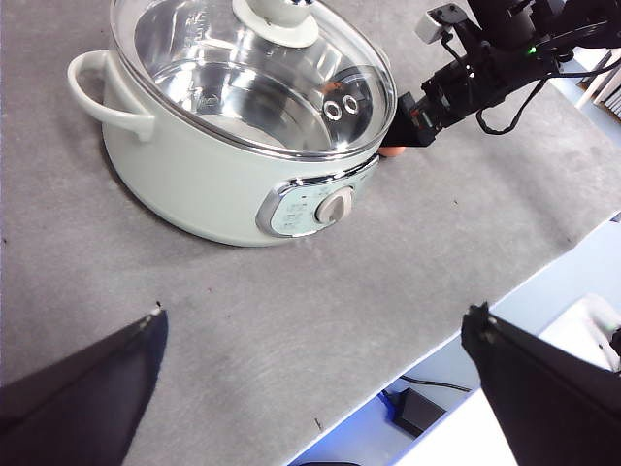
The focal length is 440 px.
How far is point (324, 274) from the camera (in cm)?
44.0
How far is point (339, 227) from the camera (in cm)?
48.2
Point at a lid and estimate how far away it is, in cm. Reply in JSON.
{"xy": [331, 104], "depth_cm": 44.9}
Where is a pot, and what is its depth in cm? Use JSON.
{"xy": [246, 120], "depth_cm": 49.5}
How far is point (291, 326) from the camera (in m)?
0.395
